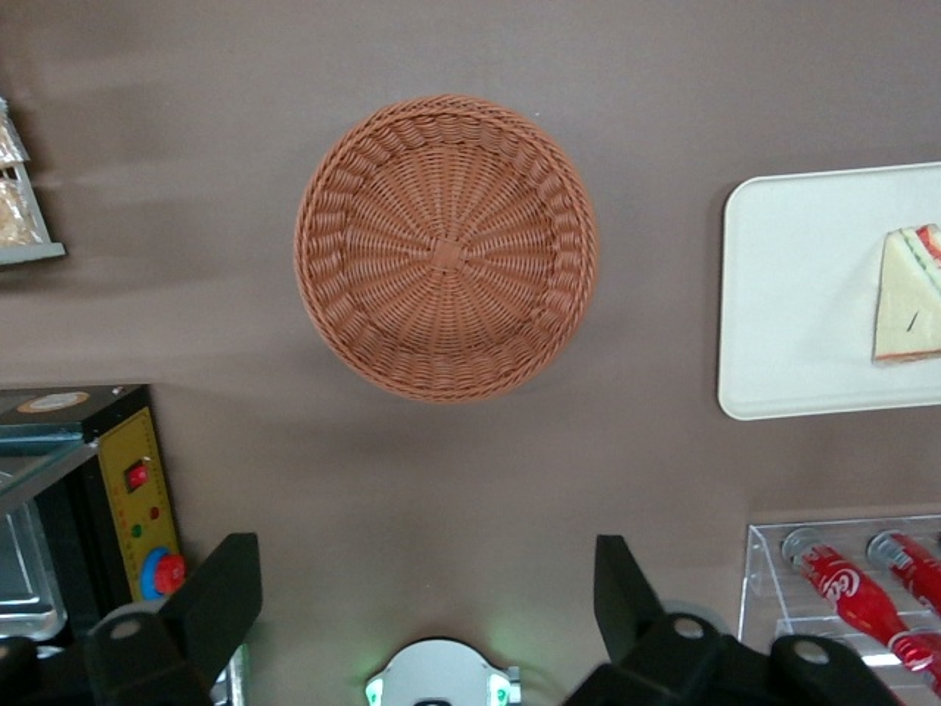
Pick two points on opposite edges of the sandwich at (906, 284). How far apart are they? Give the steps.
True size: about 14.0 cm
Edge pixels: (906, 228), (906, 361)
Size in pixels = 361 - 228 = 133 px
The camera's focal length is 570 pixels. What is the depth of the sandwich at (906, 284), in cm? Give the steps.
Depth = focal length * true size / size in pixels = 570 * 14.0 / 133 = 60.0 cm
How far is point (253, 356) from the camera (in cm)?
63.3
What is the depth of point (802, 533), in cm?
68.9
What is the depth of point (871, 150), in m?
0.580
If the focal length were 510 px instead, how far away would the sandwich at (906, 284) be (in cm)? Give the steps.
Depth = focal length * true size / size in pixels = 510 * 14.0 / 133 = 53.7 cm
